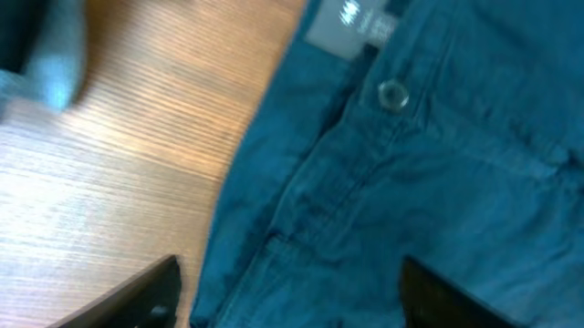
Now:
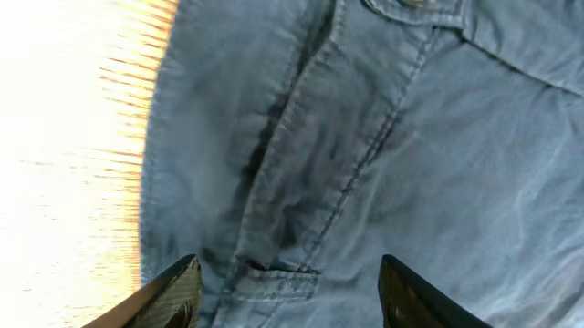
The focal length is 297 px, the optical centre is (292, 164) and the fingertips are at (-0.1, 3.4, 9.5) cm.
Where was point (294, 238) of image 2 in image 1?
[303, 228]
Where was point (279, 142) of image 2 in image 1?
[302, 173]
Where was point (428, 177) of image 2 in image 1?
[396, 206]
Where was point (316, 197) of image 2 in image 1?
[320, 206]
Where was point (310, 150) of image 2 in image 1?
[319, 179]
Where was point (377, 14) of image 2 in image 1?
[368, 112]
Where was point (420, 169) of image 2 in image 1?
[390, 201]
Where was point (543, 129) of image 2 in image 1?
[486, 186]
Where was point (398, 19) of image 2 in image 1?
[379, 116]
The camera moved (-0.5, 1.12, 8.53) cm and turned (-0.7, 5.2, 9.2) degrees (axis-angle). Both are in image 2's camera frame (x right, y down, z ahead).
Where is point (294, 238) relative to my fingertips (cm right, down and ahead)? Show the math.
In image 1: (303, 228)
Lens distortion: small
With the camera's turn undone = (303, 228) rotated by (0.7, -5.2, -9.2) degrees = (286, 224)
Disparity in y = 224 - 238 = -14 px
Pixels from centre = 224 - 164 = 60 px
Depth = (focal length * move down - pixels from centre * move ahead) / disparity = (297 * 1.12 - 60 * 8.53) / (-14) = (332.64 - 511.8) / (-14) = -179.16 / (-14) = 12.8 cm
Right of the camera = (x - centre x) * depth / focal length = (294 - 292) * 12.8 / 297 = 0.1 cm
Down from the camera = (y - centre y) * depth / focal length = (238 - 164) * 12.8 / 297 = 3.2 cm
Offset = (right, down, depth) - fingertips = (0.1, 3.2, 12.8) - (-0.1, 3.4, 9.5) = (0.2, -0.2, 3.3) cm
Between the fingers? no
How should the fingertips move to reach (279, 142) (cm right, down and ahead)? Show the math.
In image 1: (302, 173)
Lens distortion: small
With the camera's turn undone = (302, 173) rotated by (0.7, -5.2, -9.2) degrees = (276, 170)
Disparity in y = 170 - 142 = 28 px
Pixels from centre = 170 - 164 = 6 px
Depth = (focal length * move down - pixels from centre * move ahead) / disparity = (297 * 1.12 - 6 * 8.53) / 28 = (332.64 - 51.18) / 28 = 281.46 / 28 = 10.1 cm
Right of the camera = (x - centre x) * depth / focal length = (279 - 292) * 10.1 / 297 = -0.4 cm
Down from the camera = (y - centre y) * depth / focal length = (142 - 164) * 10.1 / 297 = -0.7 cm
Offset = (right, down, depth) - fingertips = (-0.4, -0.7, 10.1) - (-0.1, 3.4, 9.5) = (-0.3, -4.1, 0.6) cm
Between the fingers? no
